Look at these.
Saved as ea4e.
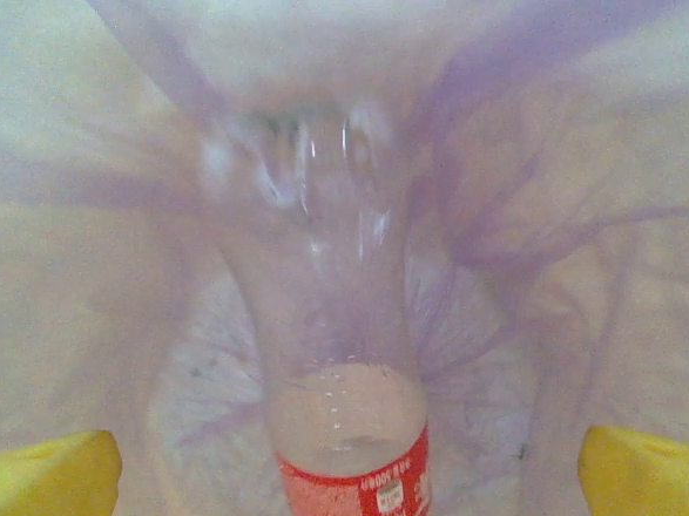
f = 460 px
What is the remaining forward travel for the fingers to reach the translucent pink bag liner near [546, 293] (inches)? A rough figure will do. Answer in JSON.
{"estimate_in": 7}

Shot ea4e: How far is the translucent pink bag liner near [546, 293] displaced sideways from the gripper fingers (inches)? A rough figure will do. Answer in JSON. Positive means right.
{"right_in": 5}

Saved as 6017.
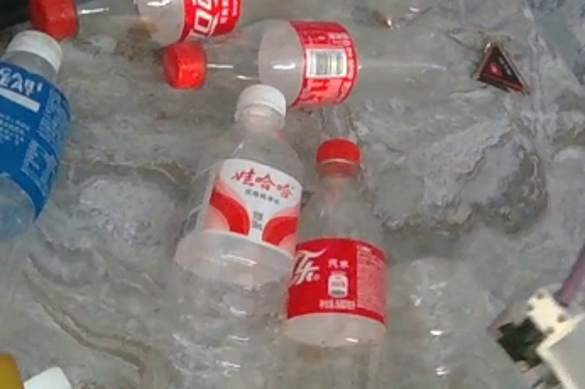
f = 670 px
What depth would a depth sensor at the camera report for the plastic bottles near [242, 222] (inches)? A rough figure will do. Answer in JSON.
{"estimate_in": 14}

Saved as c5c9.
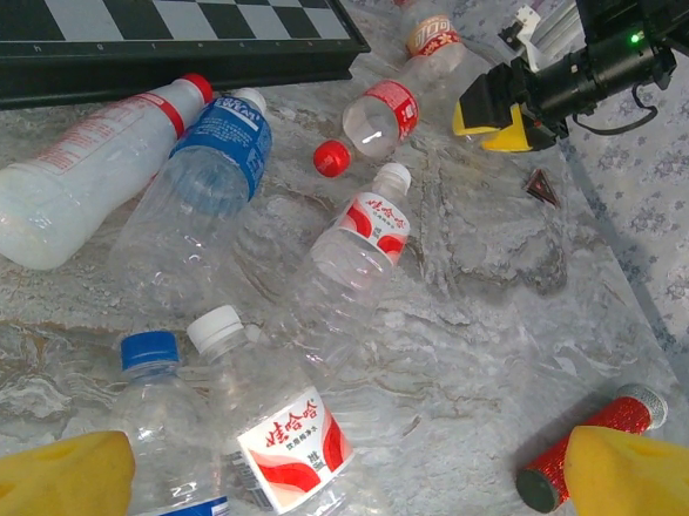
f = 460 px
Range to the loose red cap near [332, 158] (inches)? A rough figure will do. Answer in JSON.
{"estimate_in": 16}

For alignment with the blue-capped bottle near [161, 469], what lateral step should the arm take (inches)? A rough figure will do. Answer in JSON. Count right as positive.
{"right_in": -4}

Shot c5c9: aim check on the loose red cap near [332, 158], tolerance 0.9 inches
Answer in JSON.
{"estimate": true}

